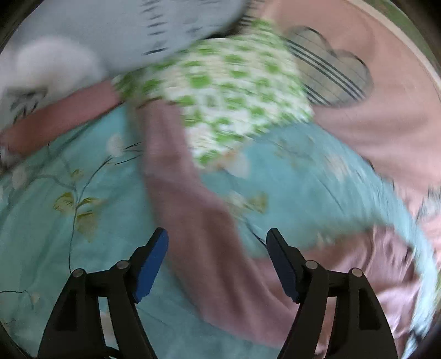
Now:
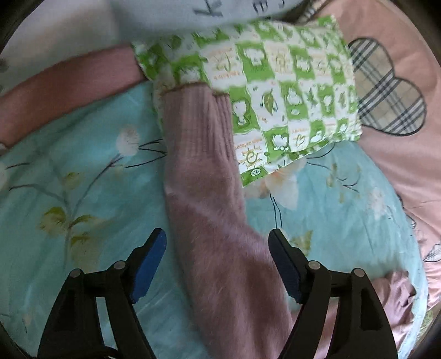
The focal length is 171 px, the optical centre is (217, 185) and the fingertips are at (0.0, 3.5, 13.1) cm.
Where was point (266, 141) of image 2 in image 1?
[213, 130]
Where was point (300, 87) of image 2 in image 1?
[237, 85]
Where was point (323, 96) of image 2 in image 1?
[260, 88]
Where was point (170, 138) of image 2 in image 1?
[143, 138]
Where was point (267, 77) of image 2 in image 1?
[208, 84]
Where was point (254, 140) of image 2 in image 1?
[204, 131]
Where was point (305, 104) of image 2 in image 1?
[243, 97]
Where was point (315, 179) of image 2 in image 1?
[264, 154]
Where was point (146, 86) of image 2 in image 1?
[125, 105]
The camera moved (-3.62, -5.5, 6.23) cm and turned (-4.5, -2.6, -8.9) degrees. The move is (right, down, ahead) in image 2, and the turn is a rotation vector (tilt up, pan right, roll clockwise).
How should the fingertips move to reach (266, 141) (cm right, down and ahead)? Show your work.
Match in image 1: (213, 130)
Lens distortion: small
Without the rotation = (213, 130) rotated by (4.5, 2.6, 8.9) degrees = (231, 115)
Disparity in x = 231 - 266 = -35 px
Pixels from centre = 231 - 217 = 14 px
Depth = (focal length * move right - pixels from centre * move ahead) / disparity = (171 * (-3.62) - 14 * 6.23) / (-35) = (-619.02 - 87.22) / (-35) = -706.24 / (-35) = 20.2 cm
Right of the camera: about 6.1 cm
Down from the camera: about -5.5 cm
Offset = (right, down, depth) - fingertips = (6.1, -5.5, 20.2) - (0.0, 3.5, 13.1) = (6.1, -9.0, 7.1) cm
If I closed now, would that point be between the fingertips? no
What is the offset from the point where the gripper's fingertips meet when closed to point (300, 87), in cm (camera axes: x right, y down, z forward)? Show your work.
Match in image 1: (237, 85)
Lens distortion: too large to triangulate
Estimated depth: about 18.5 cm
Right of the camera: about 11.4 cm
Down from the camera: about -13.4 cm
Offset = (right, down, depth) - fingertips = (11.4, -13.4, 18.5) - (0.0, 3.5, 13.1) = (11.4, -16.9, 5.4) cm
If I closed now, would that point be between the fingertips? no
